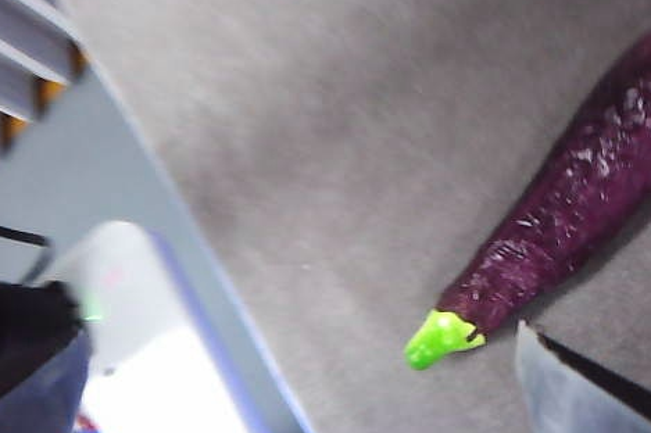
Horizontally, the eggplant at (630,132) is offset from the gripper to the right.
To point right at the eggplant, the image-frame shift for the gripper is up.
Projected onto the approach axis, the distance from the fingertips to the eggplant comes to 4.6 in.
